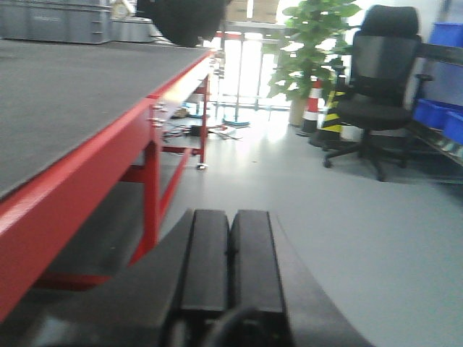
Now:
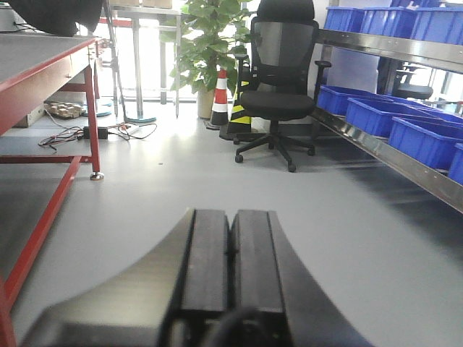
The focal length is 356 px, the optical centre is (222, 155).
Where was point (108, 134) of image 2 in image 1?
[209, 133]
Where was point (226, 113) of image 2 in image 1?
[316, 121]
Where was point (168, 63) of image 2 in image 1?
[265, 73]
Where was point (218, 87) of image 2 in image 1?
[311, 96]
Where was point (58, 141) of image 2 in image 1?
[169, 136]
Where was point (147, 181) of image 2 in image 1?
[242, 175]
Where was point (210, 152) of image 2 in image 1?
[300, 156]
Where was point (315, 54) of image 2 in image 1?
[416, 68]
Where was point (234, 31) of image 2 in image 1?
[334, 44]
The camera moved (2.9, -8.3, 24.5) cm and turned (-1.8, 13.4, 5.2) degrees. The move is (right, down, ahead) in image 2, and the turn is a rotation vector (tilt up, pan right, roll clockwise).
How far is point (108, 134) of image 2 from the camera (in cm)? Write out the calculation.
Match in image 1: (209, 133)
Lens distortion: small
With the camera's turn undone = (209, 133) rotated by (1.8, -13.4, -5.2) degrees = (121, 126)
Disparity in x = 121 - 108 = 13 px
Pixels from centre = 121 - 222 = -101 px
Depth = (focal length * move right - pixels from centre * move ahead) / disparity = (356 * 2.9 - (-101) * 24.5) / 13 = (1032.4 - (-2474.5)) / 13 = 3506.9 / 13 = 269.8 cm
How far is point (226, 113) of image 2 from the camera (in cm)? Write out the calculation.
Match in image 1: (316, 121)
Lens distortion: small
With the camera's turn undone = (316, 121) rotated by (1.8, -13.4, -5.2) degrees = (227, 106)
Disparity in y = 106 - 113 = -7 px, too small to triangulate
Depth ~ 311.3 cm
